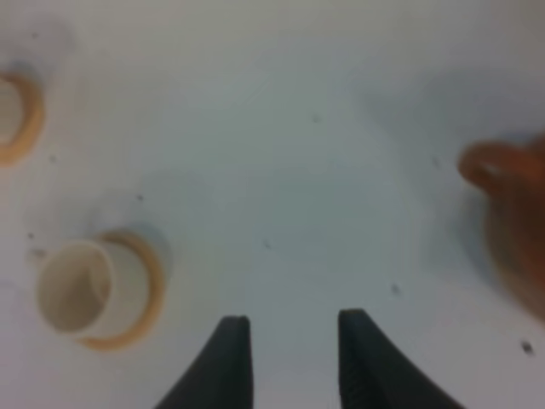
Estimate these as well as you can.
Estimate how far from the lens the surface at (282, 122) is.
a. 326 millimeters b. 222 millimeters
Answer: a
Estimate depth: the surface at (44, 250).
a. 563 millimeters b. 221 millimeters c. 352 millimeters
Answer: c
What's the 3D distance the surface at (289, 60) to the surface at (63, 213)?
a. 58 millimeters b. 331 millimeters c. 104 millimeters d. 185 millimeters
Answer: d
